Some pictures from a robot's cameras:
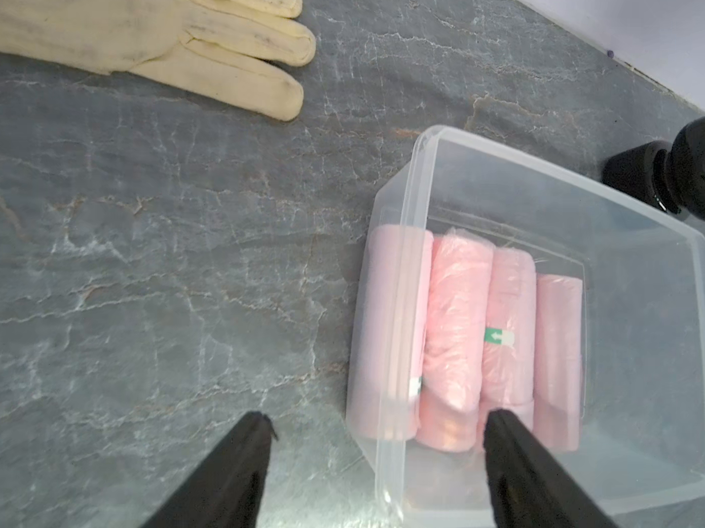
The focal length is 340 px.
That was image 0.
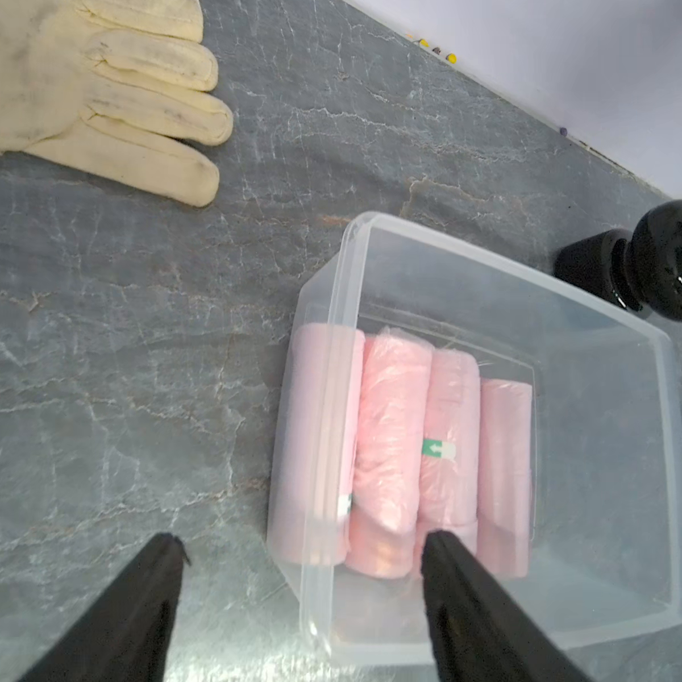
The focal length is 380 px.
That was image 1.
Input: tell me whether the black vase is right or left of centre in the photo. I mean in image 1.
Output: Right.
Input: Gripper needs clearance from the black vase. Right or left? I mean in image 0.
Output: Left.
